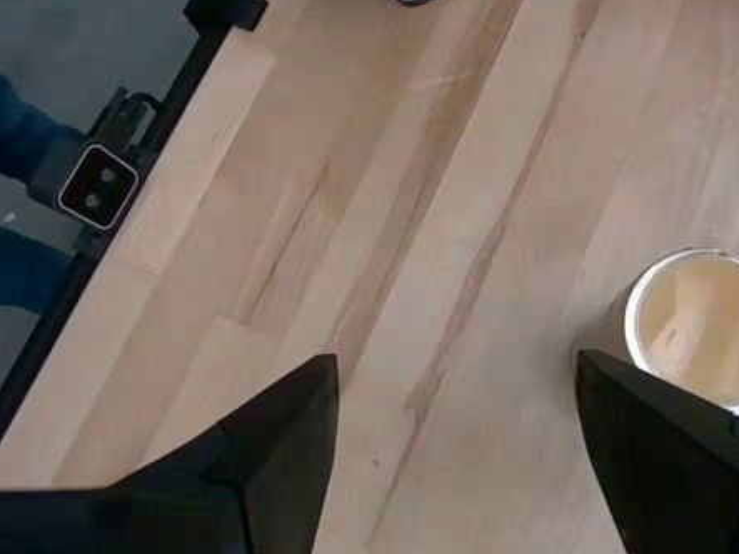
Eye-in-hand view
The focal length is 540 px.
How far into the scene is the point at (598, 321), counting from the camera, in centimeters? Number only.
28.6
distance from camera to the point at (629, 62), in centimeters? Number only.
32.1
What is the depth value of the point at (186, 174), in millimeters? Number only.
361
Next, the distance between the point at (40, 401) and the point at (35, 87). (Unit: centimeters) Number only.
151.4
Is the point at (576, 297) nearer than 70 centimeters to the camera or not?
yes
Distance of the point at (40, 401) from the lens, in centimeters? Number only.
33.9
